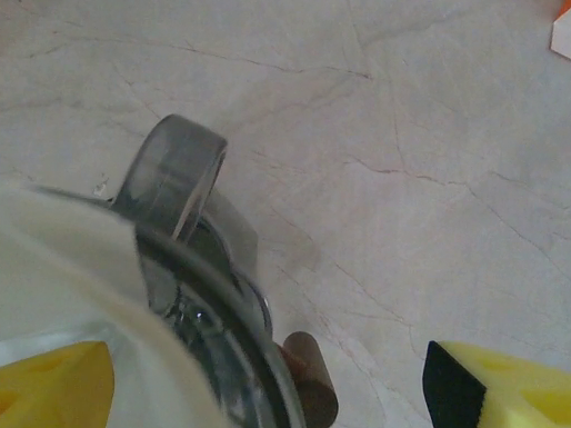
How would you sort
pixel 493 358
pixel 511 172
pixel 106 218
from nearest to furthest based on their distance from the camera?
pixel 106 218, pixel 493 358, pixel 511 172

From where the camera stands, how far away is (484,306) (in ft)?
0.847

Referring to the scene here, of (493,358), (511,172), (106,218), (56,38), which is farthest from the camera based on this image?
(511,172)

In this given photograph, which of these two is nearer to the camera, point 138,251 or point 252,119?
point 138,251

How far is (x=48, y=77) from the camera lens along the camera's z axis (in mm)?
230

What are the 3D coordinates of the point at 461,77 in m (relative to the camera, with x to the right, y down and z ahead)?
(0.098, -0.076, 0.246)

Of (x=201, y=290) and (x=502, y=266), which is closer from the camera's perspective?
(x=201, y=290)

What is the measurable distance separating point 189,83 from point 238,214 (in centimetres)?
7.7

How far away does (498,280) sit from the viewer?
257 millimetres

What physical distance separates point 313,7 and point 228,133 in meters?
0.084

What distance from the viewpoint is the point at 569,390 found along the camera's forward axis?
0.238 ft

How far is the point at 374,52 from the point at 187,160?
0.622 ft

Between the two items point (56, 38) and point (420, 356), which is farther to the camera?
point (420, 356)

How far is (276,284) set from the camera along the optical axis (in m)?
0.249

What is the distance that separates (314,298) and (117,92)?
0.522 feet

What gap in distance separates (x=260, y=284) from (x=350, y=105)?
0.367 feet

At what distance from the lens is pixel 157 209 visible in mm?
78

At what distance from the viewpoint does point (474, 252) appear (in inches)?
10.03

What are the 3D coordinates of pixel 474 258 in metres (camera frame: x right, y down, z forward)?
(0.108, 0.025, 0.255)

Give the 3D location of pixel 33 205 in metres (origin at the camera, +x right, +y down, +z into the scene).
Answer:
(-0.035, -0.001, 0.059)

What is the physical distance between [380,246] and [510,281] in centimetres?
7.9

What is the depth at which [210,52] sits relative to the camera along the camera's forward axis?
23.5cm

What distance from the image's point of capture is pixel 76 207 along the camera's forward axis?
6.1 cm
